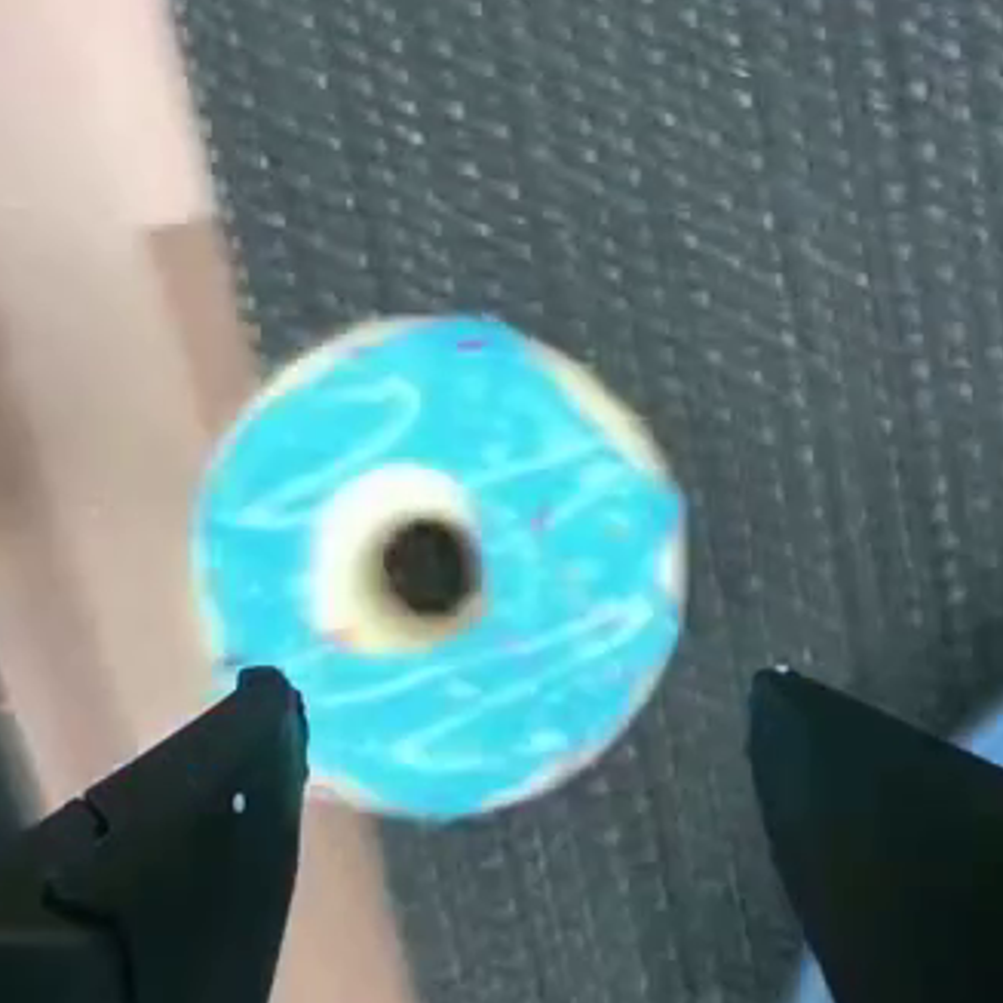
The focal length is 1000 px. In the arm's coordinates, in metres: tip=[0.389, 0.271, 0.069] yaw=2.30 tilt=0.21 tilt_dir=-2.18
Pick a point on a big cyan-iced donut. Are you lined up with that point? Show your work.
Big cyan-iced donut: at (434, 562)
Spot straight below the gripper: (523, 624)
Gap right in the picture ≈ -0.013 m
Gap up in the picture ≈ 0.009 m
Picture right, in the arm's axes = (cos(yaw), sin(yaw)) = (cos(2.30), sin(2.30)) = (-0.666, 0.746)
Picture up, in the arm's axes = (-sin(yaw), cos(yaw)) = (-0.746, -0.666)
Move = gap right × picture right + gap up × picture up = -0.013 × (-0.666, 0.746) + 0.009 × (-0.746, -0.666) = (0.002, -0.016) m
Goal = tip + move = (0.389, 0.271) + (0.002, -0.016) = (0.391, 0.255) m
Length of the move = √(0.002² + (-0.016)²) = 0.016 m
Lined up (within 0.02 m)? 0.016 < 0.02, so yes
